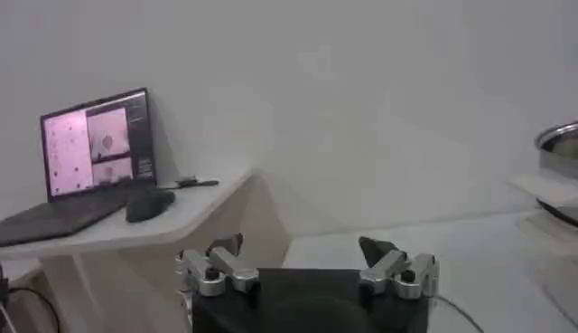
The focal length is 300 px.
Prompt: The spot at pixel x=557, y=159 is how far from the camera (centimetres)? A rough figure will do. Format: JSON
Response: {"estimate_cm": 32}

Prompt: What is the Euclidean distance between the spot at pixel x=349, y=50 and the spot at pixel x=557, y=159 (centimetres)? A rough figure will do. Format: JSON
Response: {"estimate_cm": 43}

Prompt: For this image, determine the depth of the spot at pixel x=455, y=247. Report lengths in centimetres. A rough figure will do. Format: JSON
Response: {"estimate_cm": 57}

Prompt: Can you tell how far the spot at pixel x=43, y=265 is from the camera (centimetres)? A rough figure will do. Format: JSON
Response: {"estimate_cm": 94}

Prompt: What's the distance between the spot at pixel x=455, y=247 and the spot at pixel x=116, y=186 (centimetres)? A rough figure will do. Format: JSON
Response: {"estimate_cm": 78}

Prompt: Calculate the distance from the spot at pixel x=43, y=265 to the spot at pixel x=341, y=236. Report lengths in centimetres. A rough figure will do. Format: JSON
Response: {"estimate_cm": 94}

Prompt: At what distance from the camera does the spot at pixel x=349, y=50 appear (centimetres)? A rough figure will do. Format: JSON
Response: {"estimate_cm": 64}

